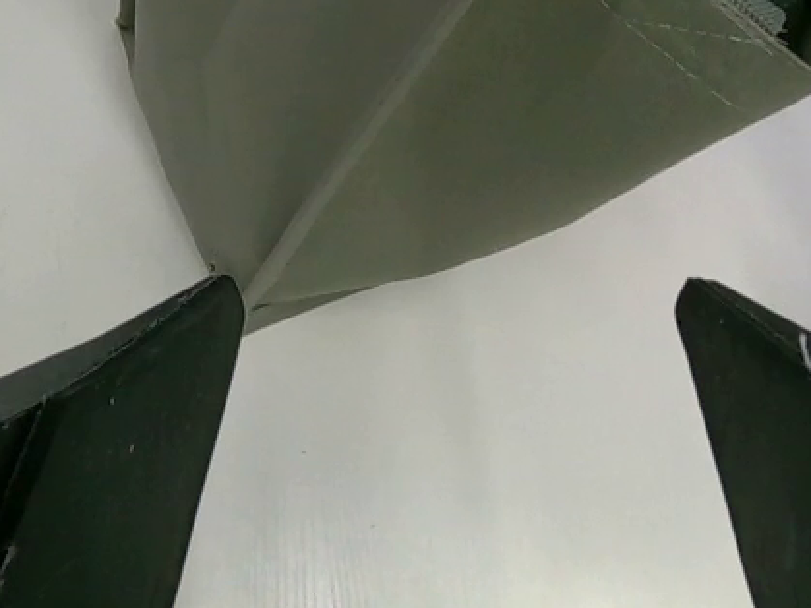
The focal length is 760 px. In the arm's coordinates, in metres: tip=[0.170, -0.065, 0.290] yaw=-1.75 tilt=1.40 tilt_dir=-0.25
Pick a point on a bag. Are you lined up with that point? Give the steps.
Bag: pixel (434, 24)
Going straight down, the gripper lands at: (247, 499)
Error right in the picture ~ 0.003 m
Error up in the picture ~ 0.103 m
Picture right, in the arm's axes = (cos(yaw), sin(yaw)) = (cos(-1.75), sin(-1.75)) = (-0.178, -0.984)
Picture up, in the arm's axes = (-sin(yaw), cos(yaw)) = (0.984, -0.178)
Move = error right * picture right + error up * picture up = 0.003 * (-0.178, -0.984) + 0.103 * (0.984, -0.178) = (0.101, -0.021) m
Goal = tip + move = (0.170, -0.065) + (0.101, -0.021) = (0.271, -0.086) m
Distance to move = sqrt(0.101**2 + (-0.021)**2) = 0.103 m
Lined up (within 0.02 m)? 0.103 >= 0.02, so no
